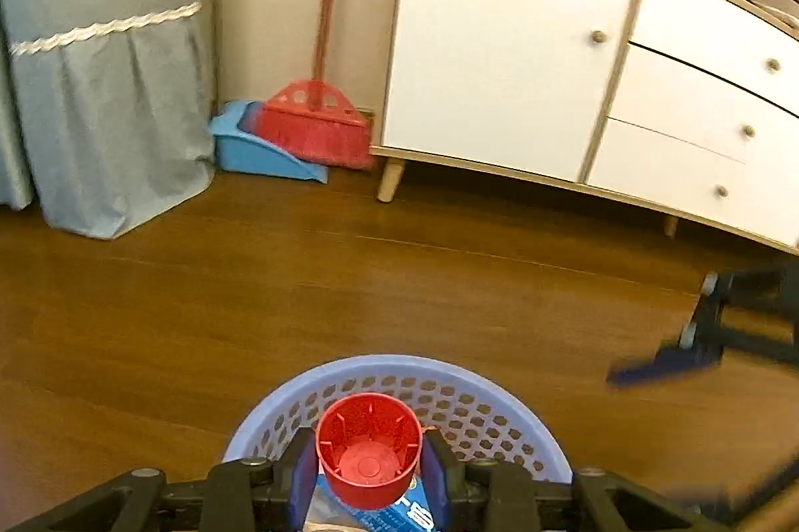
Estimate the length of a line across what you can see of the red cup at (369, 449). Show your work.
Real size ~ 3.9 cm
Edges: (369, 393), (369, 509)
Size in pixels = 509 - 393 = 116 px
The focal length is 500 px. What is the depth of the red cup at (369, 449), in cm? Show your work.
Distance from the camera = focal length * real size / size in pixels = 500 * 3.9 / 116 = 16.8 cm
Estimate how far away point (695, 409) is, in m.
0.659
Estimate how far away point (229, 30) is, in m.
0.974
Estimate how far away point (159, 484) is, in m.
0.088
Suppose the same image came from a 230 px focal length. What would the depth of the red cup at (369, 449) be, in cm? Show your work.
Distance from the camera = focal length * real size / size in pixels = 230 * 3.9 / 116 = 7.7 cm
